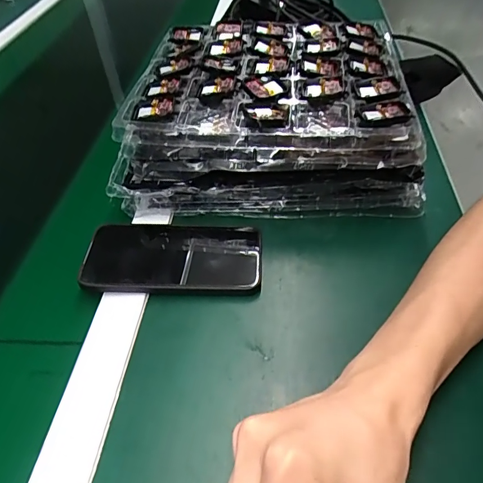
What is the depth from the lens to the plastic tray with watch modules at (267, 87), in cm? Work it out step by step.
Edges: (111, 126), (421, 126)
True span across the view ≈ 35.2 cm
Apparent span = 421 - 111 = 310 px
Focal length ≈ 420 px
Depth = focal length × true span / apparent span = 420 × 35.2 / 310 = 47.7 cm
